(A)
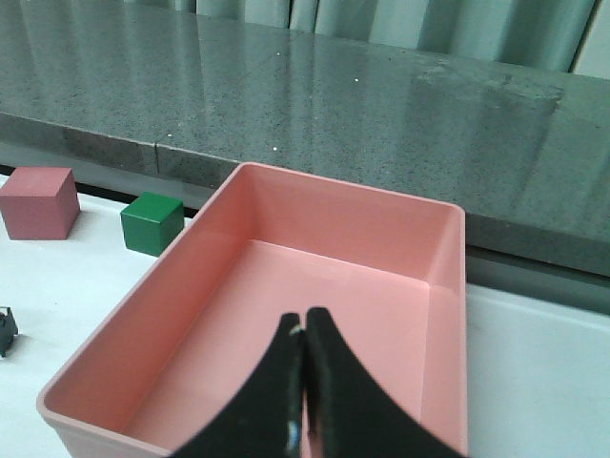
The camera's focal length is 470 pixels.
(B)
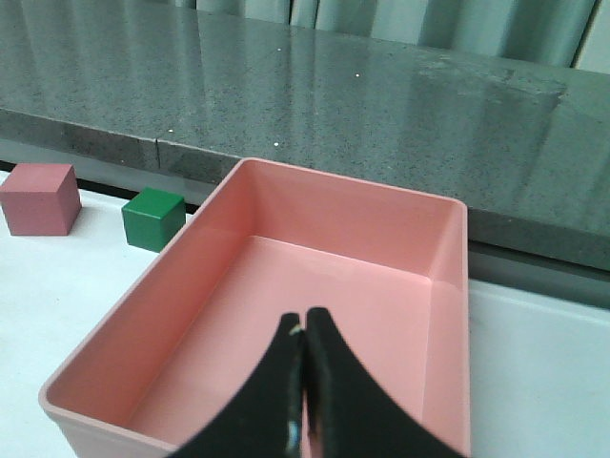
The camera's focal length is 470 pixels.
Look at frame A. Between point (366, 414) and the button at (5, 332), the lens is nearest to point (366, 414).
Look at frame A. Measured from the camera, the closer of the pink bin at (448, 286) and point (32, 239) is the pink bin at (448, 286).
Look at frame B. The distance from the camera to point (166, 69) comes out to 72.6 centimetres.
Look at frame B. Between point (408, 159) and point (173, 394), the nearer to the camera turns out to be point (173, 394).
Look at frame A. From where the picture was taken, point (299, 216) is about 50.9 centimetres away.
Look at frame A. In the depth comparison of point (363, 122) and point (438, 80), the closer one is point (363, 122).
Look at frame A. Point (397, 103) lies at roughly 71.7 centimetres from the camera.
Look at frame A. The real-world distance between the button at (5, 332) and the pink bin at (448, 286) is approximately 38.1 centimetres.
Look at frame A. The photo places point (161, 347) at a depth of 38.1 centimetres.
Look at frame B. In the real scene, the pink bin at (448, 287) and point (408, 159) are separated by 18.5 centimetres, point to point.
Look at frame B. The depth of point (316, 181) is 48.2 centimetres.
